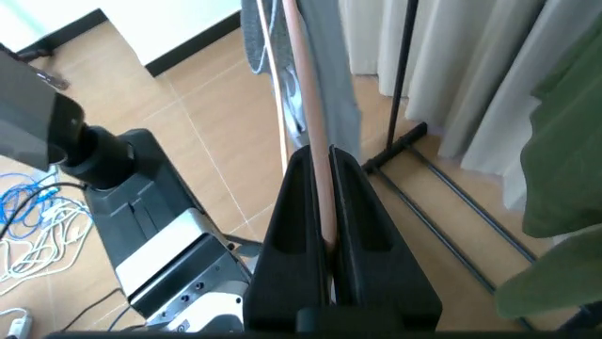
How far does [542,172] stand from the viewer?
1.648 feet

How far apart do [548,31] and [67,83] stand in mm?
2370

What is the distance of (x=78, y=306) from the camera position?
117.4cm

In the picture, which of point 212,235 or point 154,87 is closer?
point 212,235

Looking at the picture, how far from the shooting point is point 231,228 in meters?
1.22

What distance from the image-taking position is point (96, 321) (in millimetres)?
1132

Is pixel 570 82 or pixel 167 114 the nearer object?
pixel 570 82

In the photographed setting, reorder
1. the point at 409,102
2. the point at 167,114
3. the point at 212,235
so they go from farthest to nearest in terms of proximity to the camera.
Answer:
the point at 167,114, the point at 409,102, the point at 212,235

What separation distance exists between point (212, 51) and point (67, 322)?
142.9cm

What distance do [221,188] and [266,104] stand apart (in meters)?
0.45

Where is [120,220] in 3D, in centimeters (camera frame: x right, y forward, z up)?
(-26.8, 45.7, -7.5)

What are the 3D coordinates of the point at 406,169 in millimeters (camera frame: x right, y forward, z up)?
(406, 1152, 7)

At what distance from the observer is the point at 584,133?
398 mm

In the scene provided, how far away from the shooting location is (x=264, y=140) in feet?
4.49

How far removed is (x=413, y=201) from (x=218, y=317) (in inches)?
35.02

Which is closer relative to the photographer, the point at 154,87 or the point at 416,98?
the point at 416,98

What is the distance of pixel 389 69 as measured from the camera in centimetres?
114.0

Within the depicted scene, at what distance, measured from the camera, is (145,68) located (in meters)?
1.79

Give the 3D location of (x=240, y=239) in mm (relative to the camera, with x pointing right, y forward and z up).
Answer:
(-222, 1158, -260)

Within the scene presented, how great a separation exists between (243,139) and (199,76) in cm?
53.1

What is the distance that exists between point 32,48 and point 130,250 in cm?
238.6

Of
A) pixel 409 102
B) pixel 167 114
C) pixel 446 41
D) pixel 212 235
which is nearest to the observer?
pixel 212 235

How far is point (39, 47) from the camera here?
6.657ft
